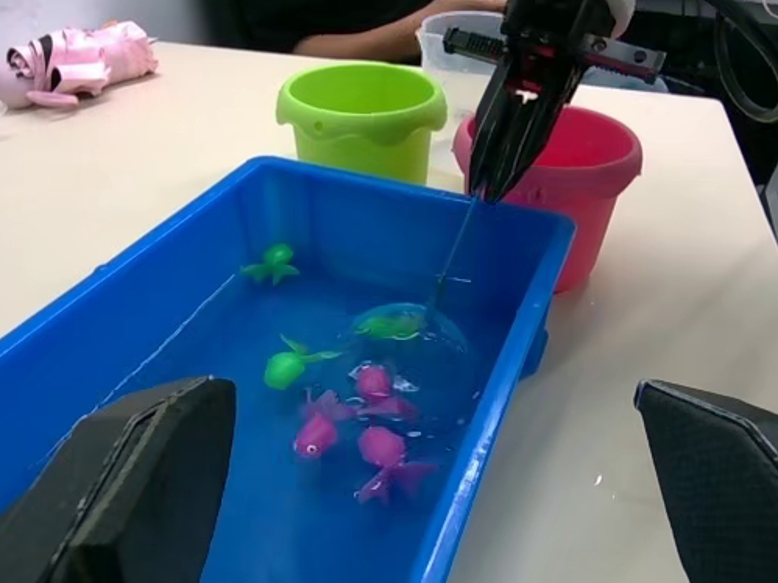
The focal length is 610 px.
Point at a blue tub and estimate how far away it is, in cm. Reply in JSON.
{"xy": [343, 575], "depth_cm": 23.3}
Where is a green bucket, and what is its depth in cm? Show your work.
Pixel: (360, 116)
Opposite edges: (278, 98), (437, 130)
Span in pixels = sqrt((437 - 278)**2 + (130 - 98)**2) = 162 px
True span ~ 10.5 cm
Distance = focal length * true span / span in pixels = 610 * 10.5 / 162 = 39.5 cm
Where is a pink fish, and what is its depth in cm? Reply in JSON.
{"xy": [318, 434], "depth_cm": 27.6}
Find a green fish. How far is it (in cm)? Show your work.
Pixel: (276, 259)
Opposite edges: (249, 276), (292, 257)
Span in pixels = sqrt((292 - 249)**2 + (276 - 257)**2) = 47 px
True span ~ 2.9 cm
Distance = focal length * true span / span in pixels = 610 * 2.9 / 47 = 37.6 cm
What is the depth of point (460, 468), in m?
0.199
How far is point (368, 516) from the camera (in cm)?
25.1
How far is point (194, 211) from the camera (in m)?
0.313
